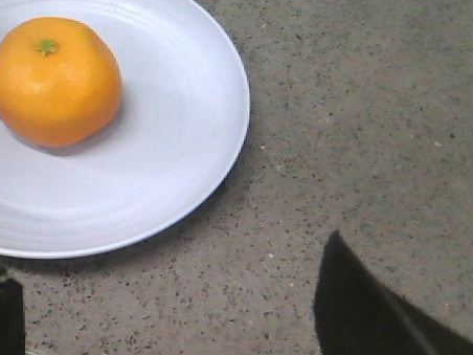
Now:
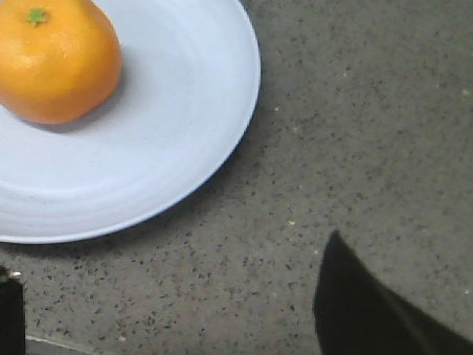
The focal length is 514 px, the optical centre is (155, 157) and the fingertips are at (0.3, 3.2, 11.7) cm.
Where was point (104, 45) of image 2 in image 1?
[107, 77]
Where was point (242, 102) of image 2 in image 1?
[231, 138]
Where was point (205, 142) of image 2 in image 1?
[195, 173]
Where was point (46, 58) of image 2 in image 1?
[53, 85]
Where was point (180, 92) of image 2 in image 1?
[174, 125]
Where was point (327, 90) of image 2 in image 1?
[310, 133]
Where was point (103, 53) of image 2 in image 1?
[106, 85]
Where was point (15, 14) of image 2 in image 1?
[26, 42]
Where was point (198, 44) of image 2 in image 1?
[193, 81]
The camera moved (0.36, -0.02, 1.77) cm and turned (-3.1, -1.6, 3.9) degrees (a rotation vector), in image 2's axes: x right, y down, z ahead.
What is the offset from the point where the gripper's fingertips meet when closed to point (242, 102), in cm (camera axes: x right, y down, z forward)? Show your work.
Match in image 1: (231, 138)
Lens distortion: small
Corrected for the turn = (231, 138) rotated by (3.1, 1.6, -3.9) degrees = (244, 104)
Shift in x = 244 - 242 = 2 px, too small to triangulate
Depth by eye ≈ 28.0 cm
Right of the camera = (x - centre x) · depth / focal length = (242 - 155) · 28.0 / 514 = 4.7 cm
Down from the camera = (y - centre y) · depth / focal length = (102 - 157) · 28.0 / 514 = -3.0 cm
Offset = (right, down, depth) - fingertips = (4.7, -3.0, 28.0) - (0.3, 3.2, 11.7) = (4.4, -6.2, 16.3) cm
Between the fingers? no
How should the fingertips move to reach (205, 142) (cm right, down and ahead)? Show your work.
Match in image 1: (195, 173)
Lens distortion: small
Corrected for the turn = (195, 173) rotated by (3.1, 1.6, -3.9) degrees = (210, 142)
Shift in x = 210 - 205 = 5 px, too small to triangulate
Depth by eye ≈ 28.0 cm
Right of the camera = (x - centre x) · depth / focal length = (205 - 155) · 28.0 / 514 = 2.7 cm
Down from the camera = (y - centre y) · depth / focal length = (142 - 157) · 28.0 / 514 = -0.8 cm
Offset = (right, down, depth) - fingertips = (2.7, -0.8, 28.0) - (0.3, 3.2, 11.7) = (2.4, -4.0, 16.3) cm
Between the fingers? no
